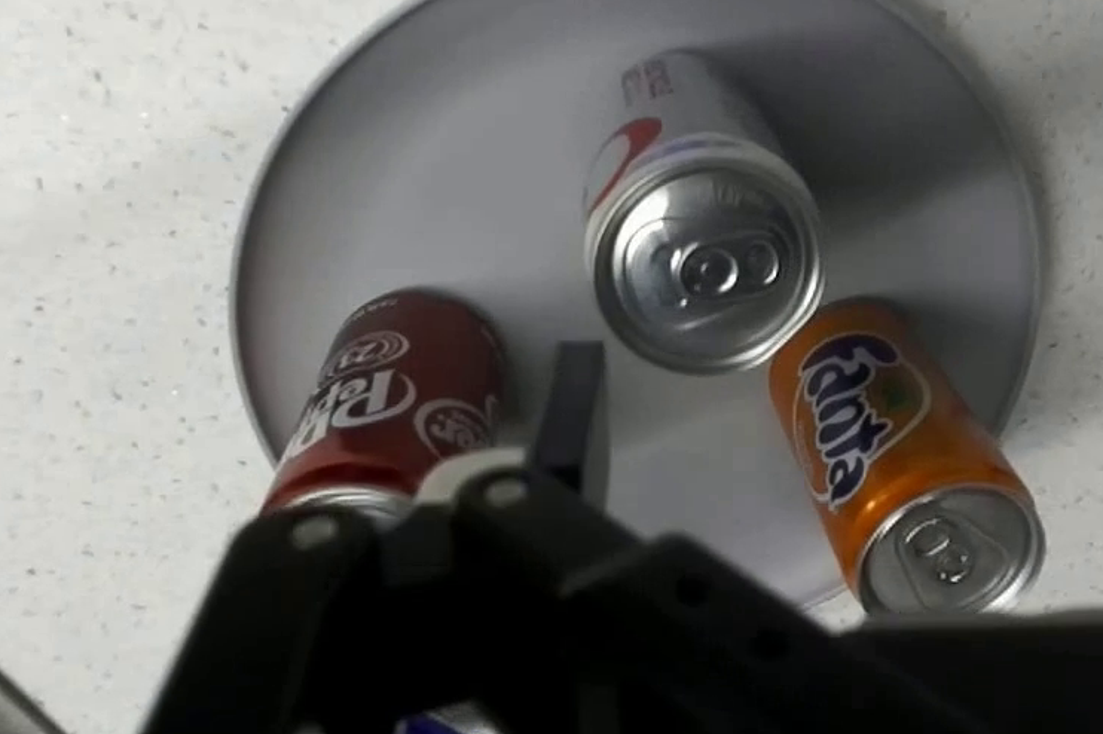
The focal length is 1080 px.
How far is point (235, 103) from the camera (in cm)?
32.5
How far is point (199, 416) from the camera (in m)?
0.369
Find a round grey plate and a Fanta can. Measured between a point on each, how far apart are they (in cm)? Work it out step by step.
Round grey plate: pixel (431, 165), depth ≈ 33.7 cm
Fanta can: pixel (888, 431), depth ≈ 30.5 cm
Difference in the image plane ≈ 15.7 cm
Depth difference = 33.7 − 30.5 = 3.2 cm
Total distance = √(difference in the image plane² + depth difference²) = √(15.7² + 3.2²) = 16.0 cm
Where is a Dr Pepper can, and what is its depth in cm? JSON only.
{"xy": [387, 387], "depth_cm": 29.8}
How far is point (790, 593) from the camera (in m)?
0.419
